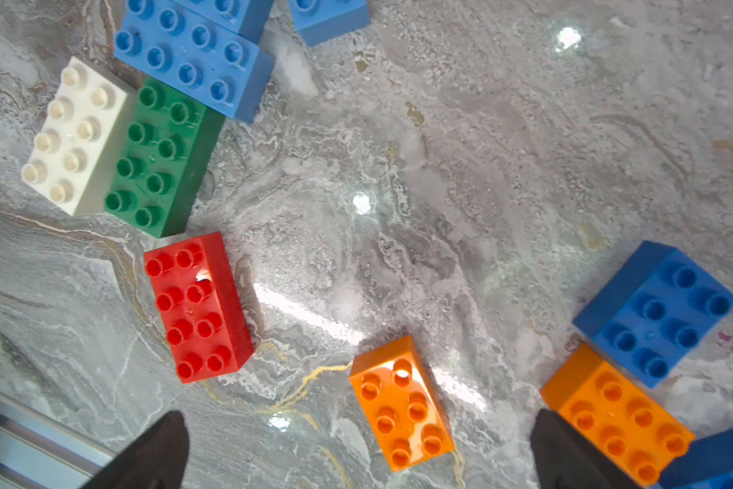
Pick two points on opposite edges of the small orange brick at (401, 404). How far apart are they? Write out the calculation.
True size: about 3.4 cm
Edges: (367, 419), (435, 390)
Apparent size = sqrt((435 - 367)^2 + (419 - 390)^2) = 74 px
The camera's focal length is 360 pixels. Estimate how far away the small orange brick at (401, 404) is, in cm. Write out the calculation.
Depth = focal length * true size / apparent size = 360 * 3.4 / 74 = 16.5 cm
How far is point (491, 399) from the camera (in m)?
0.179
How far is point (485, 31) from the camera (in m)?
0.161
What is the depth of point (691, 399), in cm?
16.9
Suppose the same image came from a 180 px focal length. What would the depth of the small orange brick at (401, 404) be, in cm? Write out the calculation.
Depth = focal length * true size / apparent size = 180 * 3.4 / 74 = 8.3 cm
